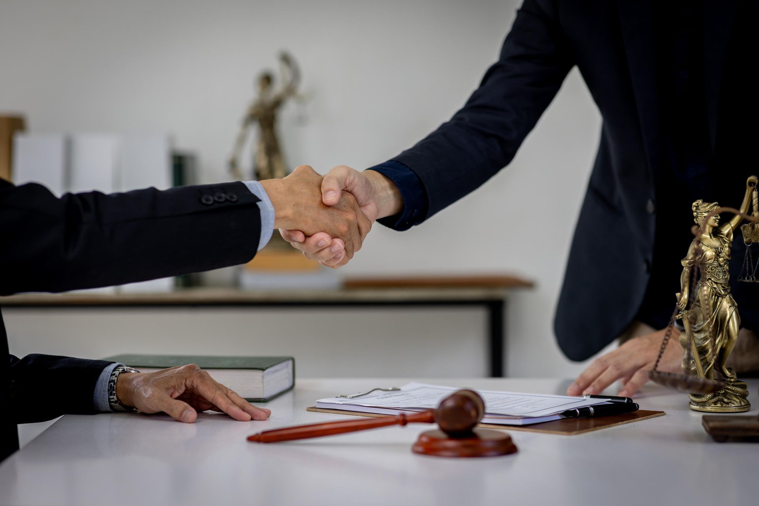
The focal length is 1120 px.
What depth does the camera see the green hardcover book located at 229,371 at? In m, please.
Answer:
Maybe 1.076 m.
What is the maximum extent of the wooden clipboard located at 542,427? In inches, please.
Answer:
Probably 11.8 in.
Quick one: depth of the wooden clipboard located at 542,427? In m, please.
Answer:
Roughly 0.923 m from the viewpoint.
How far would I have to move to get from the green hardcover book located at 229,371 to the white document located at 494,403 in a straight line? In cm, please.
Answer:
Straight line: 26.1 cm.
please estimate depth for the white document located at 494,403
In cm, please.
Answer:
Maybe 99.1 cm.
